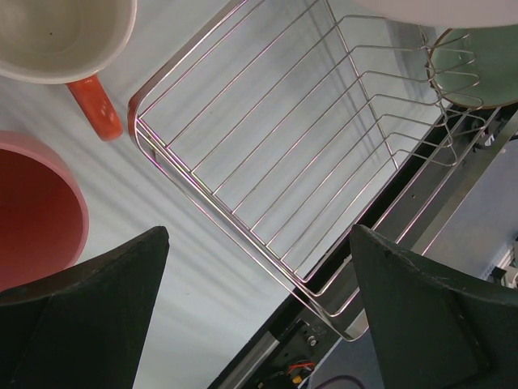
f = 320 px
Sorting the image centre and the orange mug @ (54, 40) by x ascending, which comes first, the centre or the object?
The object

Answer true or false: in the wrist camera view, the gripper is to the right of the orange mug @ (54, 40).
True

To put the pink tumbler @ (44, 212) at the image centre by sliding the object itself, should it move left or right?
Right

